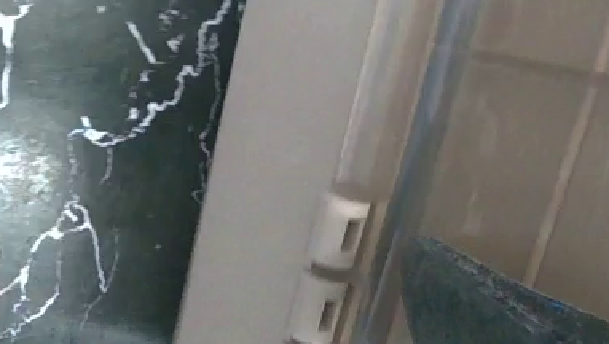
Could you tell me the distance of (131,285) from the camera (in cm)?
26.1

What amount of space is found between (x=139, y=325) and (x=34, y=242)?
5.8 centimetres

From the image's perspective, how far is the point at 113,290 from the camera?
258 mm

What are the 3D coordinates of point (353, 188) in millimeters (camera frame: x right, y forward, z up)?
(9, 135, -3)

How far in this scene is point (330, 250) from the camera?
0.136m

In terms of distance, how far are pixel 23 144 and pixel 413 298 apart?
0.466 feet

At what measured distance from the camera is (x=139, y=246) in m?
0.258

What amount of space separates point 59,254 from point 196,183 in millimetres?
58

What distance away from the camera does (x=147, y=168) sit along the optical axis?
25.0cm

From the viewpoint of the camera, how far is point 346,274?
0.138 metres

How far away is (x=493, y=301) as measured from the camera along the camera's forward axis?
0.109m

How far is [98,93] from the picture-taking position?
9.12 inches

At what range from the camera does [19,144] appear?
0.221 m

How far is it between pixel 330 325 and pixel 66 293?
144 millimetres

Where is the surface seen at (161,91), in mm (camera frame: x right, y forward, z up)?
(-52, 244, 29)

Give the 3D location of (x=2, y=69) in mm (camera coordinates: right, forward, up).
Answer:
(-98, 211, 33)
